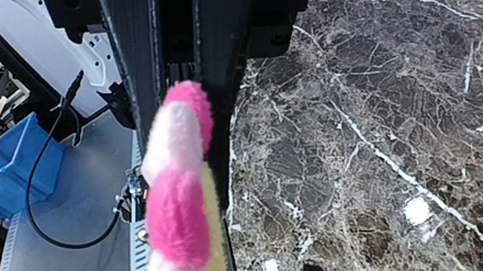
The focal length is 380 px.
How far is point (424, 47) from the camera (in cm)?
45.3
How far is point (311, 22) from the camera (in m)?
0.624
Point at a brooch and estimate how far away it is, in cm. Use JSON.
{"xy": [179, 223], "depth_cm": 5.5}
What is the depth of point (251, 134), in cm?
51.4
